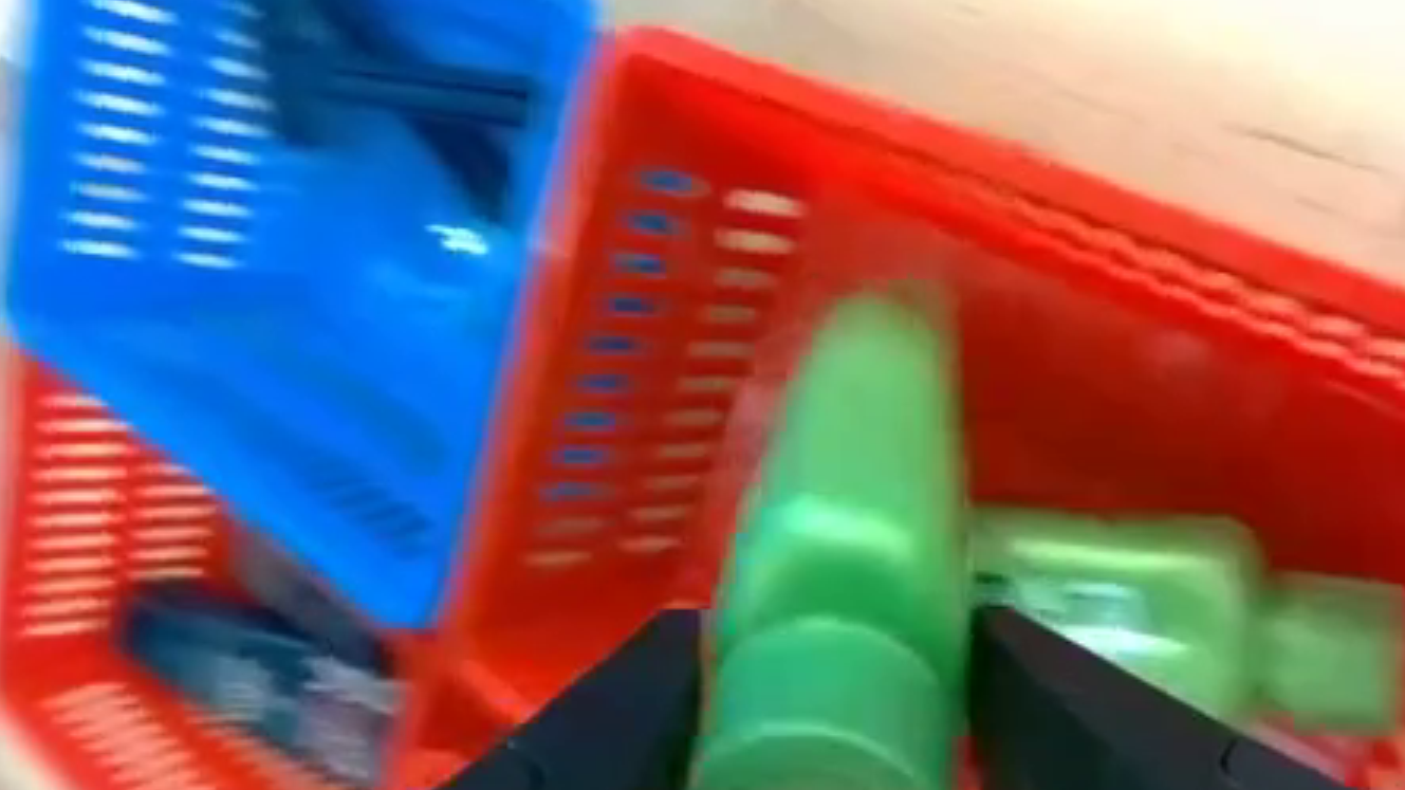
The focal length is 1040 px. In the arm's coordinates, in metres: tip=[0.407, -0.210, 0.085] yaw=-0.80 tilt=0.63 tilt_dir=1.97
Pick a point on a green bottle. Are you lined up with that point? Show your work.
Green bottle: pixel (835, 690)
Spot straight below the gripper: (1038, 570)
Offset right in the image ~ 0.011 m, after correcting for the viewing angle (in raw pixels, the point is left of the landing spot)
Offset up in the image ~ 0.007 m, after correcting for the viewing angle (in raw pixels, the point is below the landing spot)
Image right, in the arm's axes = (cos(yaw), sin(yaw)) = (cos(-0.80), sin(-0.80)) = (0.697, -0.717)
Image up, in the arm's axes = (-sin(yaw), cos(yaw)) = (0.717, 0.697)
Move = offset right * image right + offset up * image up = 0.011 * (0.697, -0.717) + 0.007 * (0.717, 0.697) = (0.013, -0.003) m
Target = tip + move = (0.407, -0.210) + (0.013, -0.003) = (0.420, -0.213) m
Distance to move = sqrt(0.013**2 + (-0.003)**2) = 0.013 m
Lined up (within 0.02 m)? 0.013 < 0.02, so yes
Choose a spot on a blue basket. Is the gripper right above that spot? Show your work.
Blue basket: pixel (264, 287)
Spot straight below the gripper: (1038, 570)
Offset right in the image ~ -0.209 m
Offset up in the image ~ 0.048 m
Image right, in the arm's axes = (cos(yaw), sin(yaw)) = (cos(-0.80), sin(-0.80)) = (0.697, -0.717)
Image up, in the arm's axes = (-sin(yaw), cos(yaw)) = (0.717, 0.697)
Move = offset right * image right + offset up * image up = -0.209 * (0.697, -0.717) + 0.048 * (0.717, 0.697) = (-0.111, 0.183) m
Target = tip + move = (0.407, -0.210) + (-0.111, 0.183) = (0.296, -0.027) m
Distance to move = sqrt((-0.111)**2 + 0.183**2) = 0.214 m
Lined up (within 0.02 m)? 0.214 >= 0.02, so no
